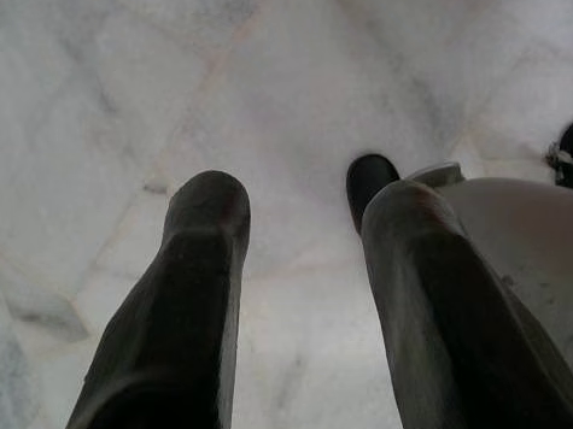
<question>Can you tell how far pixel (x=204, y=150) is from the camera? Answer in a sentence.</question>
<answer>Pixel (x=204, y=150) sits 24.5 in from the camera.</answer>
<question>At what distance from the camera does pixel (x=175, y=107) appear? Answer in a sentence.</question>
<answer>Pixel (x=175, y=107) is at a depth of 24.2 in.</answer>
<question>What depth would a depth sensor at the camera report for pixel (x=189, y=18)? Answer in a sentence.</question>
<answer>Seen from the camera, pixel (x=189, y=18) lies at a depth of 23.5 in.</answer>
